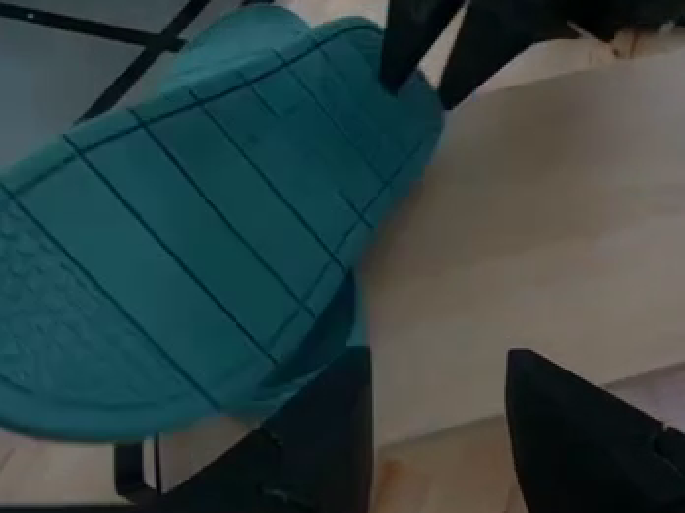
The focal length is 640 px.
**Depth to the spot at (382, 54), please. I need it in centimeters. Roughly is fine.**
31 centimeters

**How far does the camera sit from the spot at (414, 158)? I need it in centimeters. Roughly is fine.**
31 centimeters

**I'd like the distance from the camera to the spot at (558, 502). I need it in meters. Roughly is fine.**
0.08 meters

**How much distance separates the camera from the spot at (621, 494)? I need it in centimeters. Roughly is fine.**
6 centimeters

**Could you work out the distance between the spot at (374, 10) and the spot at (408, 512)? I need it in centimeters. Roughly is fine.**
54 centimeters

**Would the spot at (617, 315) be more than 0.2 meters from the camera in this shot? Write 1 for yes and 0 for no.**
1

